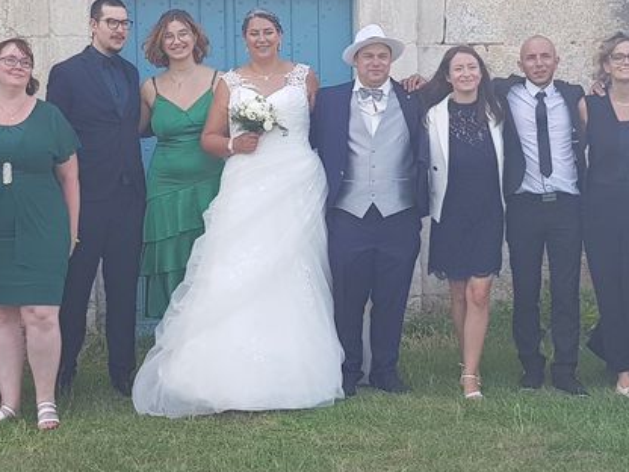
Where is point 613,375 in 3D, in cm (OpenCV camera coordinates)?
(163, 76, 798)

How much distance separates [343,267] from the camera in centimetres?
736

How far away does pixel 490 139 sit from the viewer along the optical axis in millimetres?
7326

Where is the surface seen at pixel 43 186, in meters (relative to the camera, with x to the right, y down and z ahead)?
(-1.25, -0.23, 6.69)

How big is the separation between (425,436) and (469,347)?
1.09m

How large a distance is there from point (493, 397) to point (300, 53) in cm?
327

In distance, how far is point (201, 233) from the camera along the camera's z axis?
24.2 feet

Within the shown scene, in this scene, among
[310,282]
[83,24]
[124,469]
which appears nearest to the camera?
[124,469]

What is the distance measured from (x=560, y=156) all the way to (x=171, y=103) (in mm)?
1984

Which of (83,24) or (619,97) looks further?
(83,24)

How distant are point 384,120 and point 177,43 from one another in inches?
43.8

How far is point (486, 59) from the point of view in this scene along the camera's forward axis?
9.72 m

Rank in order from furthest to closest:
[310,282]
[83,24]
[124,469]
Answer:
[83,24] > [310,282] > [124,469]

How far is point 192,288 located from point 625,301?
87.6 inches

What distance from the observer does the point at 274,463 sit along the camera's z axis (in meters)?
5.99

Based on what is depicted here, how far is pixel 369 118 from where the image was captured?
7338 millimetres

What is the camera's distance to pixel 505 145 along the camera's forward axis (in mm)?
7355

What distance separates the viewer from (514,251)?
24.7 ft

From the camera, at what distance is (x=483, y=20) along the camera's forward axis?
9.71 metres

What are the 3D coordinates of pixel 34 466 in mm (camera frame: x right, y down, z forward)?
(-1143, 939, 5933)

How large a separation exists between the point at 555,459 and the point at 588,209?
5.88 ft

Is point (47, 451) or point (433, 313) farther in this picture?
point (433, 313)

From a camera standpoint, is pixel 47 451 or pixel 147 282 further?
pixel 147 282
